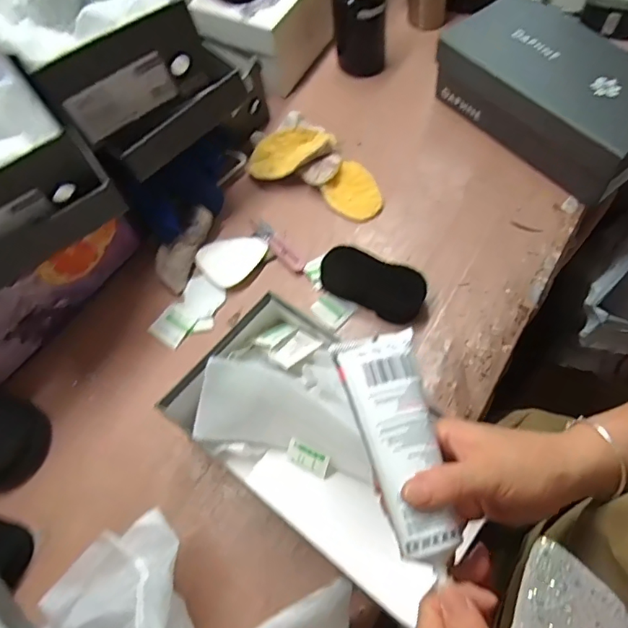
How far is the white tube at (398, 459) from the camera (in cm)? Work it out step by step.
Opposite edges: (380, 335), (440, 571)
True size ≈ 15.6 cm
Apparent size = √((440 − 380)² + (571 − 335)²) = 244 px
Focal length ≈ 510 px
Depth = focal length × true size / apparent size = 510 × 15.6 / 244 = 32.6 cm
